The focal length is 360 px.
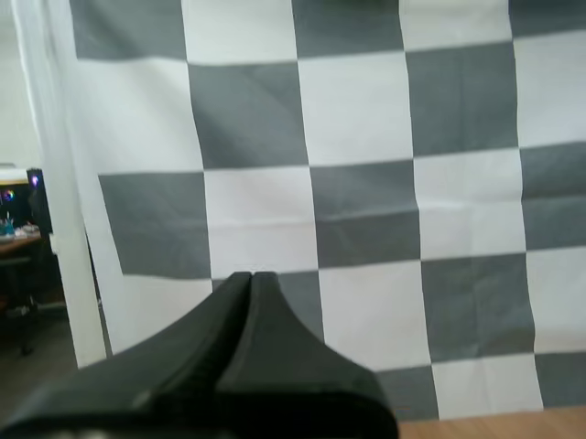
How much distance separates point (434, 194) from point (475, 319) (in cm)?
19.8

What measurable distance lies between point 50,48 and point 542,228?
735 millimetres

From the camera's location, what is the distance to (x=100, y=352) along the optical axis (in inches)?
20.42

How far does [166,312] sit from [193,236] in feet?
0.399

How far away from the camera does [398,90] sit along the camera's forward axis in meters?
0.508

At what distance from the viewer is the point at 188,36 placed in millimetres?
488

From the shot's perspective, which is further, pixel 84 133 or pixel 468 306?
pixel 468 306

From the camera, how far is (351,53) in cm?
50.3

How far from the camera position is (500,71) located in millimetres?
503

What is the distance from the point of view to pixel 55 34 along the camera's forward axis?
1.562ft

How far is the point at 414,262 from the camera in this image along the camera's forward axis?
1.736 ft

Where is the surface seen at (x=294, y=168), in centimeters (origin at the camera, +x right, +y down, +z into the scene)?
(-0.7, -7.1, 50.6)

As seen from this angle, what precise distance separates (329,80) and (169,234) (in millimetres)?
315

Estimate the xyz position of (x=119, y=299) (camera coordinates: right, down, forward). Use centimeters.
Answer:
(-26.7, 12.1, 52.6)

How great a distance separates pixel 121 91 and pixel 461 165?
0.495 m

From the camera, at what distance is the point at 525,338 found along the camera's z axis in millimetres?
523

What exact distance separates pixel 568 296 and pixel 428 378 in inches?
9.32

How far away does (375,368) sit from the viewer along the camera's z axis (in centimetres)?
52.1

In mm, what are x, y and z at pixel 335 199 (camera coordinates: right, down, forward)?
(52, -27, 514)
